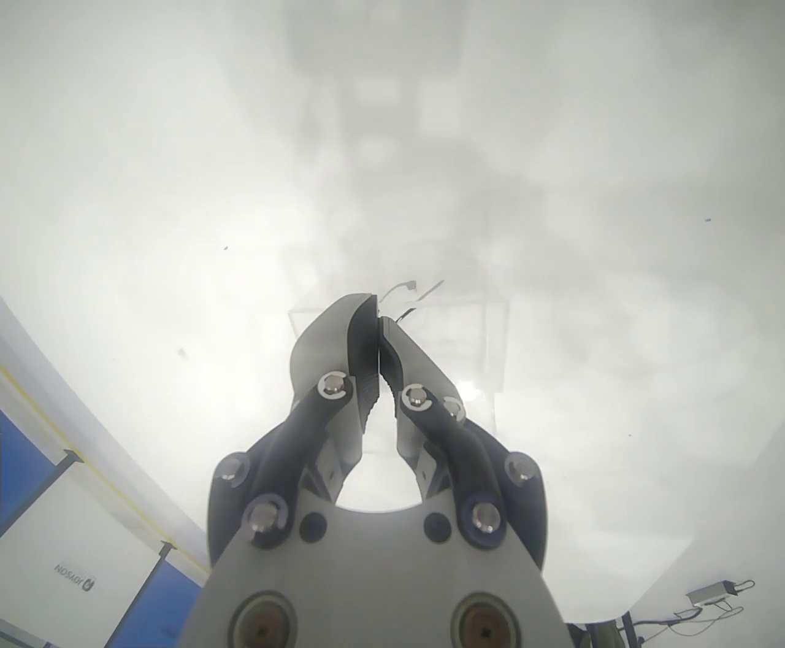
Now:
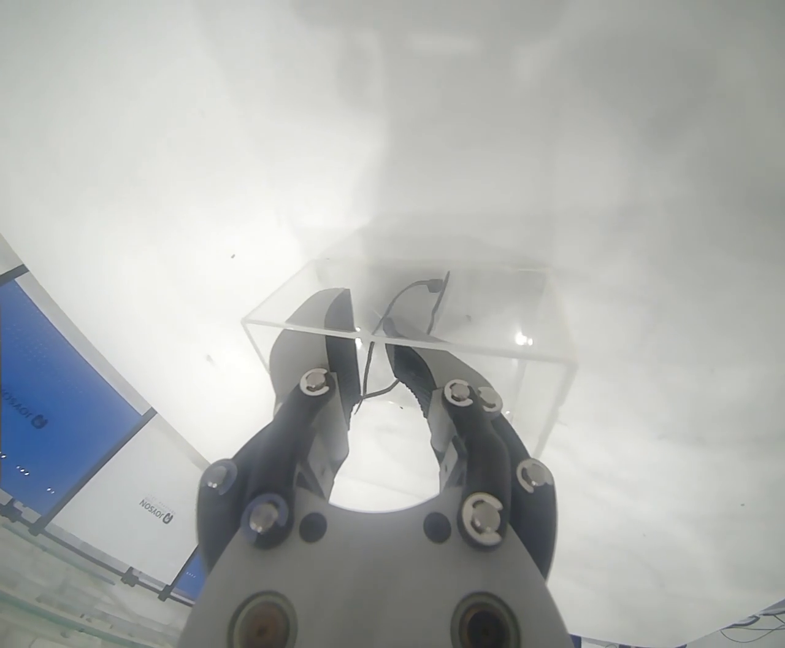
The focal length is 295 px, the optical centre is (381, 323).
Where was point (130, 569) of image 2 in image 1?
[47, 645]
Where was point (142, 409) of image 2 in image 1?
[57, 458]
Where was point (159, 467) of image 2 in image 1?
[75, 526]
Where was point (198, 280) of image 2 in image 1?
[186, 274]
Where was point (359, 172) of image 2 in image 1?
[338, 187]
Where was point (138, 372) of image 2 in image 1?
[93, 381]
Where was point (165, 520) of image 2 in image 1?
[85, 587]
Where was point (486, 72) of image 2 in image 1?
[420, 129]
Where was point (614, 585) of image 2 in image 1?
[552, 544]
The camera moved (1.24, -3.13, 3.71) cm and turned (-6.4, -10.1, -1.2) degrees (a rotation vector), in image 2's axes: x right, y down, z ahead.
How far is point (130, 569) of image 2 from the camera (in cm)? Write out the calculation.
Same point in image 1: (47, 645)
Lens distortion: too large to triangulate
Estimated depth: about 240.1 cm
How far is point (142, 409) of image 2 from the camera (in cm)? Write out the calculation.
Same point in image 1: (57, 458)
Lens distortion: too large to triangulate
Estimated depth: about 254.5 cm
